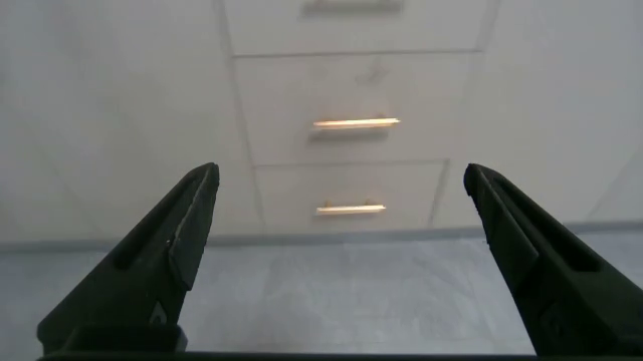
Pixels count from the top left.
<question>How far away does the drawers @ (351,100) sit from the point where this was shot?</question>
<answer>roughly 63.3 cm</answer>
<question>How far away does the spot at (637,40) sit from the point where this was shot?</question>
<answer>roughly 58.7 cm</answer>
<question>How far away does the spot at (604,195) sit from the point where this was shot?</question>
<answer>roughly 87.4 cm</answer>
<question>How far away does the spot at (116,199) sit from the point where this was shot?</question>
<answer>roughly 78.1 cm</answer>
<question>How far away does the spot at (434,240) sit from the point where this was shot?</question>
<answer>roughly 88.9 cm</answer>
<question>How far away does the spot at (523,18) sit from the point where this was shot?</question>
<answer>roughly 54.7 cm</answer>
